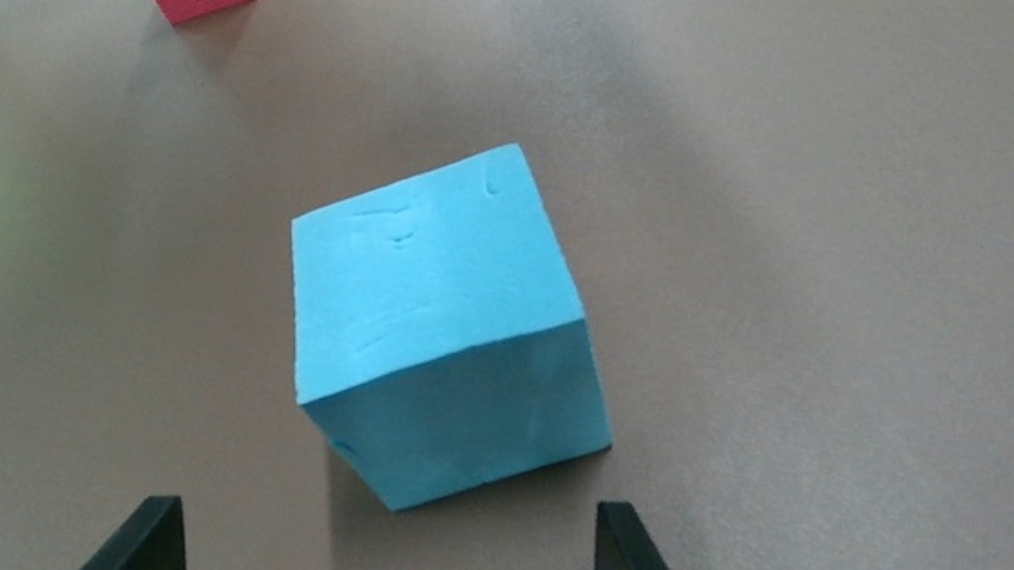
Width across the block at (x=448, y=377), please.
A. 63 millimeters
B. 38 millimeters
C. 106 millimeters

A.

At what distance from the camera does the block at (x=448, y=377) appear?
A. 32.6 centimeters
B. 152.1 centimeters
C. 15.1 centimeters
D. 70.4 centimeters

C.

